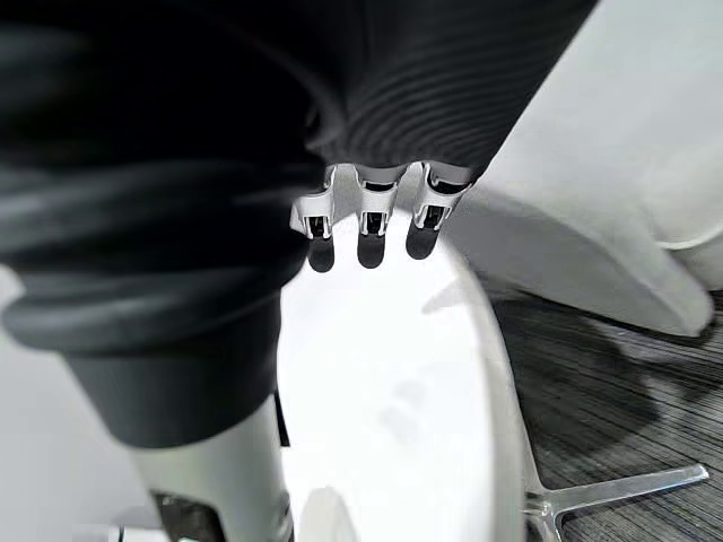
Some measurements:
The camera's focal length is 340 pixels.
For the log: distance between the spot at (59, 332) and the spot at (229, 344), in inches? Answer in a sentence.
The straight-line distance between the spot at (59, 332) and the spot at (229, 344) is 0.9 inches.
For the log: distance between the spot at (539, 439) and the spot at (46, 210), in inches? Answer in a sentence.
The straight-line distance between the spot at (539, 439) and the spot at (46, 210) is 32.5 inches.
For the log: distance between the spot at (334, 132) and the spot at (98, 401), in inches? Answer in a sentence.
The straight-line distance between the spot at (334, 132) and the spot at (98, 401) is 2.4 inches.
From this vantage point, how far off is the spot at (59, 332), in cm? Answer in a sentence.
In camera coordinates, the spot at (59, 332) has a depth of 4.6 centimeters.
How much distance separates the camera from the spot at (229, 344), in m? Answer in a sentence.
The spot at (229, 344) has a depth from the camera of 0.057 meters.
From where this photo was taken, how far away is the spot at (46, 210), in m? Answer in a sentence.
The spot at (46, 210) lies at roughly 0.041 meters from the camera.
